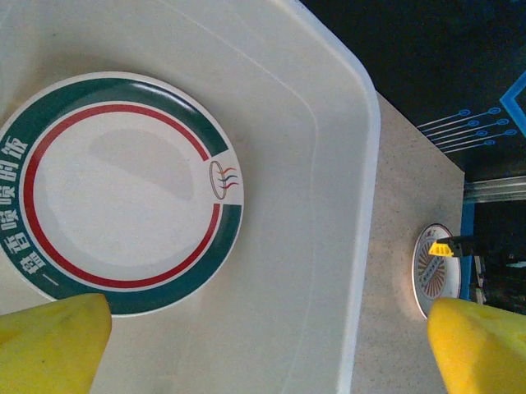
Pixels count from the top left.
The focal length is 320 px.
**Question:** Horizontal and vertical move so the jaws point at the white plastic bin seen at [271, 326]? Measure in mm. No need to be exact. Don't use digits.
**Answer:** right: three millimetres; down: one hundred nineteen millimetres

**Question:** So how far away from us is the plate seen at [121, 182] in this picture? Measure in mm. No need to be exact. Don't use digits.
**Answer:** two hundred fifty-one millimetres

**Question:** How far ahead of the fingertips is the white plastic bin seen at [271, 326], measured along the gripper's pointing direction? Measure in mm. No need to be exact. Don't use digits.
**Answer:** ninety-eight millimetres

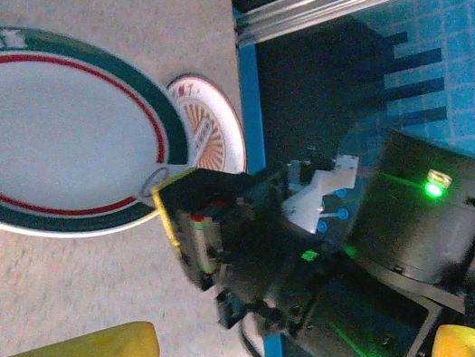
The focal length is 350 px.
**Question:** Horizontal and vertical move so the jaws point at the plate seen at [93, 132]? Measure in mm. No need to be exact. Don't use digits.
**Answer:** left: one hundred sixty-two millimetres; up: three millimetres

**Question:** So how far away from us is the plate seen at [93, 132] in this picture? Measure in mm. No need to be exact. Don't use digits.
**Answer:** two hundred eighty millimetres

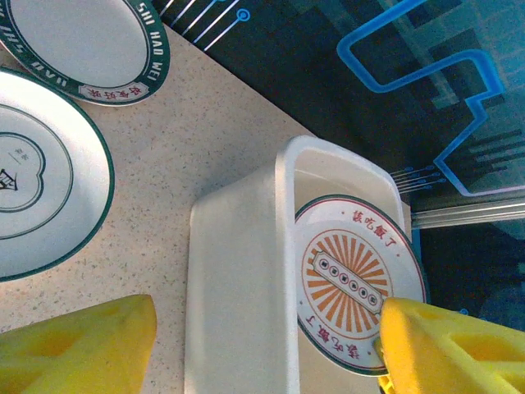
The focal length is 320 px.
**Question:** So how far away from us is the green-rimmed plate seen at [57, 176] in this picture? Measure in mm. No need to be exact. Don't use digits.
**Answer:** three hundred millimetres

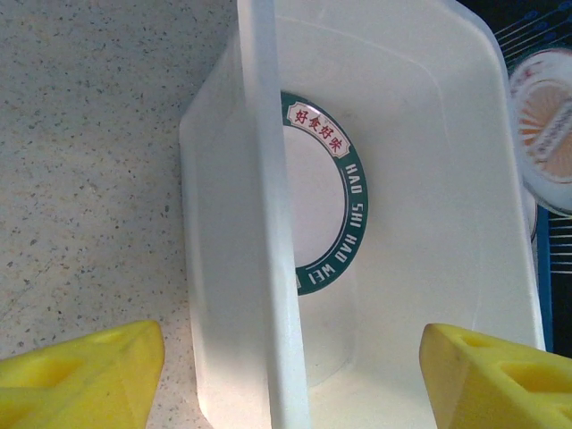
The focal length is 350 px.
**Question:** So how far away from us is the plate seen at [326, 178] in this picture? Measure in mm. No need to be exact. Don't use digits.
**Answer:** three hundred forty-seven millimetres

